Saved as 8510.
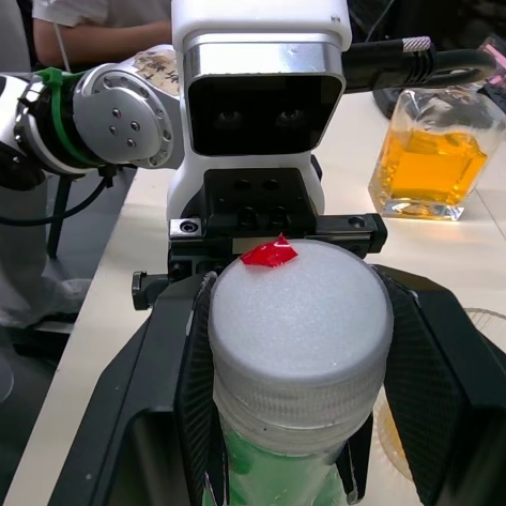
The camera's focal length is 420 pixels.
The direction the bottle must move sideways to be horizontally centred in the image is left.
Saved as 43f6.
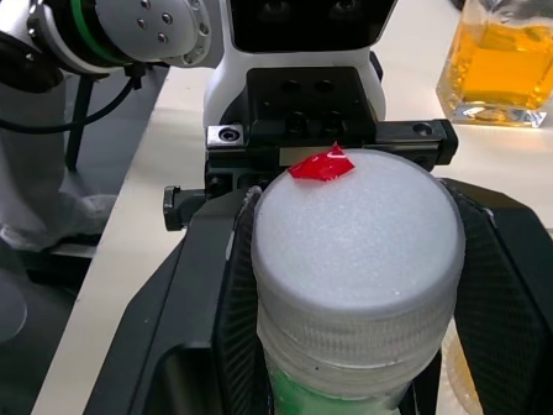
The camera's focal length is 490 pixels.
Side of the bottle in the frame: right.
